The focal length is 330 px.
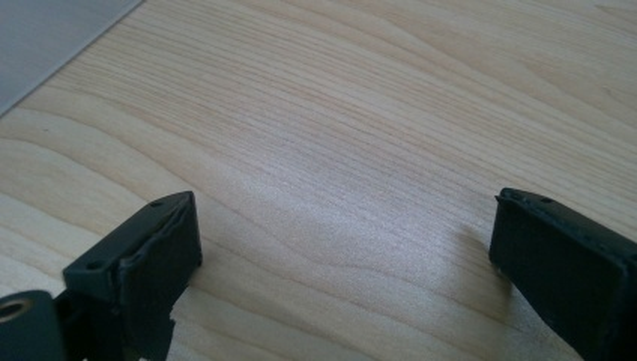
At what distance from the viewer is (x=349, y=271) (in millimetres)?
95

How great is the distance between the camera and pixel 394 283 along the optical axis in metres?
0.094

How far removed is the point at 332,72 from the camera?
0.133 metres

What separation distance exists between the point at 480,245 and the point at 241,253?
0.238 feet

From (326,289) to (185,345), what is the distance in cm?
4.0

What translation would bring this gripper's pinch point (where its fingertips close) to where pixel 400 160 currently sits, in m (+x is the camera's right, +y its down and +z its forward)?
(0.020, -0.014, 0.001)

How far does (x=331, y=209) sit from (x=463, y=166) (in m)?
0.049

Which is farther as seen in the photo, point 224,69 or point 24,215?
point 224,69

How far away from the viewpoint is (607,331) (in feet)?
0.188

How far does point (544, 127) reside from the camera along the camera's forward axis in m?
0.120

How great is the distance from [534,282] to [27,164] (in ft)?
0.512

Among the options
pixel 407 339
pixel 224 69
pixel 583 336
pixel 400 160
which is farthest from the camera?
pixel 224 69

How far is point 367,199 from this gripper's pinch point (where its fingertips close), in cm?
0.9

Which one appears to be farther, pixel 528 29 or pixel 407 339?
pixel 528 29

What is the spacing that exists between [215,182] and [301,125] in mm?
37

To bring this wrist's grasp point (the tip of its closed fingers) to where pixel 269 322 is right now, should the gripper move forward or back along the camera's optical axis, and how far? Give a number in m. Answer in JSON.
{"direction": "back", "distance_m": 0.024}

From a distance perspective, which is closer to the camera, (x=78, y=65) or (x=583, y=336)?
(x=583, y=336)

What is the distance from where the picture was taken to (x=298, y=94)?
127 millimetres

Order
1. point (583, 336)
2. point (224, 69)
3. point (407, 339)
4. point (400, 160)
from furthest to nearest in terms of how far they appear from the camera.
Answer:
point (224, 69) → point (400, 160) → point (407, 339) → point (583, 336)

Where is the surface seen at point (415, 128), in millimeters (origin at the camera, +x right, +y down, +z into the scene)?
(36, -19, 120)

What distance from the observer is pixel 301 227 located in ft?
0.333

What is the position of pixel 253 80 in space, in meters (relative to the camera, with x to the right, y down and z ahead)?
(-0.026, -0.040, 0.131)

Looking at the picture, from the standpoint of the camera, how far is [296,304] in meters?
0.091

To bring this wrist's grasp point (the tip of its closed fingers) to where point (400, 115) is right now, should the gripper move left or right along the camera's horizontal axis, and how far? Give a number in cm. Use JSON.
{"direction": "right", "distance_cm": 2.2}

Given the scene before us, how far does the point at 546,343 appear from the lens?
8.7 cm

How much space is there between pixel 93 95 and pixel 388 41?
0.122 meters

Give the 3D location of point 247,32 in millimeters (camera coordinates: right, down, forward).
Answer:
(-31, -66, 145)
